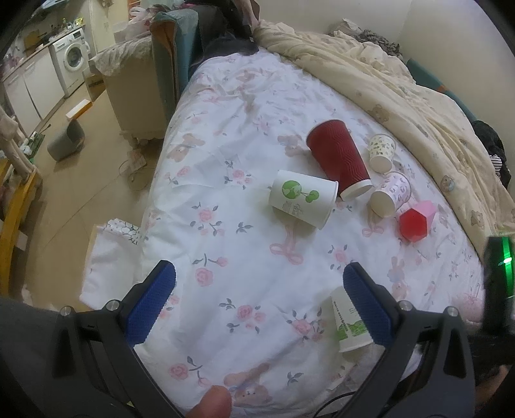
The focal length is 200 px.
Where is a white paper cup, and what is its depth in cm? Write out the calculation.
Position in the image: (303, 197)
Edge pixels: (271, 186), (333, 207)
Apparent size = √((333 − 271)² + (207 − 186)²) = 65 px
Real size ≈ 8.2 cm
Depth = focal length × real size ÷ apparent size = 200 × 8.2 ÷ 65 = 25.2 cm
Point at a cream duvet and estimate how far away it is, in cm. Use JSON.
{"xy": [402, 80], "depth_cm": 65.6}
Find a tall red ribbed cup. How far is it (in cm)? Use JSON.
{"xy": [337, 159], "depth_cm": 29.7}
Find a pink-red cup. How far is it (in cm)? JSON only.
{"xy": [416, 220], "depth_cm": 27.5}
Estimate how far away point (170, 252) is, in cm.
21.2
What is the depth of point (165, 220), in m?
0.23
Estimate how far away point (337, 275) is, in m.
0.25
